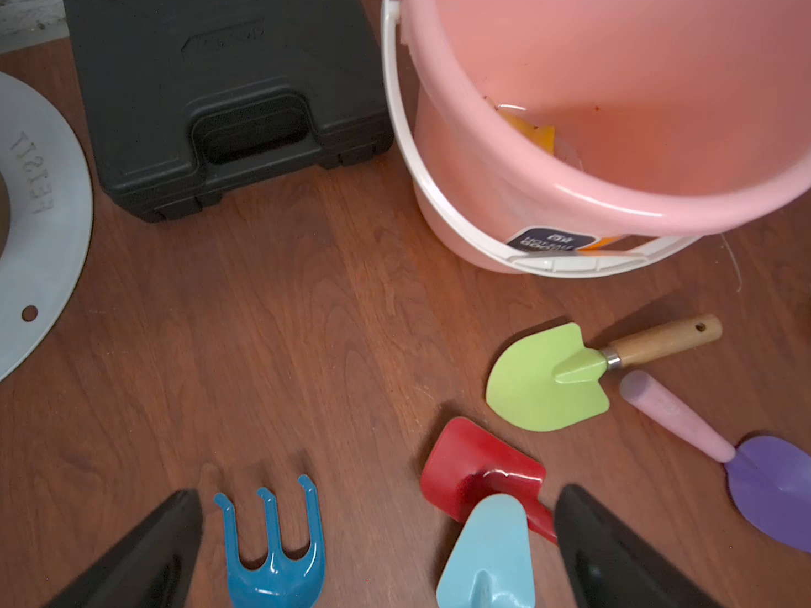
To give the blue fork near (x=283, y=586) more sideways clearance from the red scoop-shaped trowel near (x=474, y=466), which way should the blue fork near (x=283, y=586) be slid in the image, left or right?
Left.
If someone crossed the red scoop-shaped trowel near (x=474, y=466) over to the gripper's opposite side, would it move right or left as seen by the camera?
Left.
From the camera's angle, does the blue fork near (x=283, y=586) head right if it's pushed away from the green trowel near (x=544, y=390)?
No.
If the green trowel near (x=544, y=390) were pushed sideways toward the image's middle, would it go right or left?
Left.
